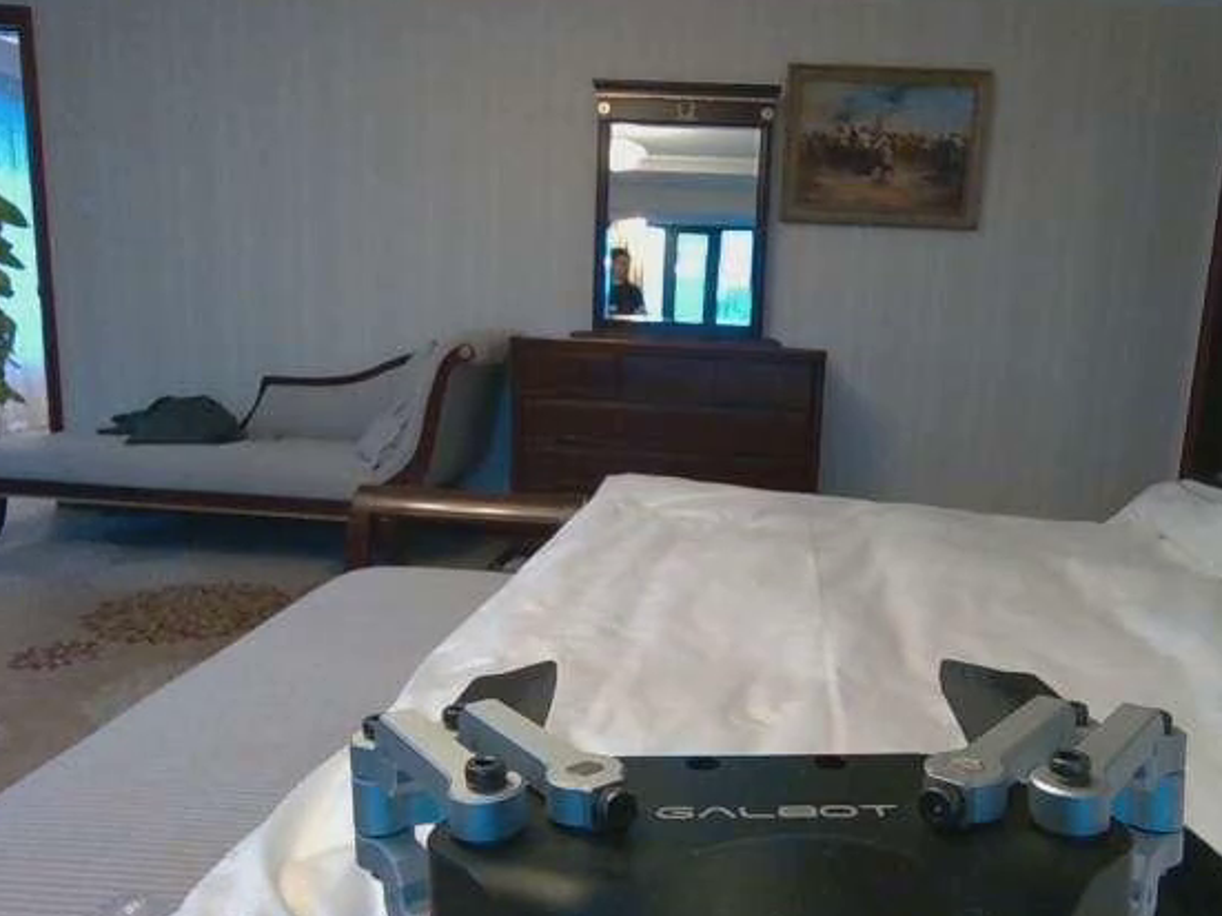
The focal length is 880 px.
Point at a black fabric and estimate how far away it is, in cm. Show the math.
Position in the image: (174, 422)
Opposite edges: (113, 421), (233, 418)
Span in pixels = sqrt((233 - 113)^2 + (421 - 418)^2) = 120 px
Physical span ≈ 46.3 cm
Distance from the camera = focal length * physical span / span in pixels = 880 * 46.3 / 120 = 339.5 cm
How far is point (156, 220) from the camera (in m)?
3.584
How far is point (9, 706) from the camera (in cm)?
199.2
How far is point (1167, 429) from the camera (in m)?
3.556
